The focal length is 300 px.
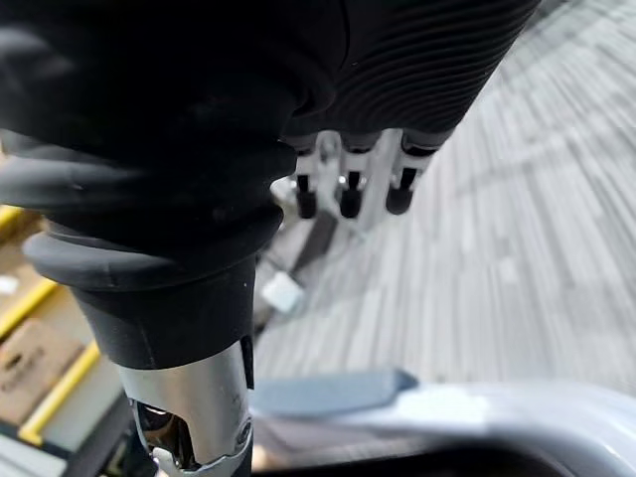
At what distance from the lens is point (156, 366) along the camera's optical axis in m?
0.074

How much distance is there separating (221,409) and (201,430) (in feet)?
0.034

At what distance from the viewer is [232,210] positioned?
6.3 cm

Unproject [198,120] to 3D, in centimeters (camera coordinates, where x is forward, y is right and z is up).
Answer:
(5.3, -2.0, 2.3)

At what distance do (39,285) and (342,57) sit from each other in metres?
2.117

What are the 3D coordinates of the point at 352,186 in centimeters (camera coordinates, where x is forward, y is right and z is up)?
(15.6, 2.2, 3.4)

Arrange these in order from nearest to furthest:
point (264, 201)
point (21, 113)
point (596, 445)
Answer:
point (21, 113), point (264, 201), point (596, 445)

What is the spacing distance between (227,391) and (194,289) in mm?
38

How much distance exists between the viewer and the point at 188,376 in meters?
0.078

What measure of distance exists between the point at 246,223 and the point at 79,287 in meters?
0.037

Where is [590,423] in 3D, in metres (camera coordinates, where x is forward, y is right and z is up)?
(0.152, 0.145, -0.090)

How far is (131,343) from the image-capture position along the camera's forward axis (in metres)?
0.069

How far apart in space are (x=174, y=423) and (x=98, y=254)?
2.26 inches

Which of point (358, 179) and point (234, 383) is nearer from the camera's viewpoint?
point (234, 383)

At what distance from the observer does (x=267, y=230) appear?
74 mm

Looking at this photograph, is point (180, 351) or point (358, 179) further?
point (358, 179)

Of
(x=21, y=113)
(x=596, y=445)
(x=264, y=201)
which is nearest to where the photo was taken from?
(x=21, y=113)

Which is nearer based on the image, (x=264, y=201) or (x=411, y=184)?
(x=264, y=201)

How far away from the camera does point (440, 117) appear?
8.7 cm

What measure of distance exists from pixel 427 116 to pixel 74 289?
0.099 metres

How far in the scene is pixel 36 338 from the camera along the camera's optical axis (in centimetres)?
154.7

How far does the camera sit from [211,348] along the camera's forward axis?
78mm

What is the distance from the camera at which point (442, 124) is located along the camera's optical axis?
0.090m
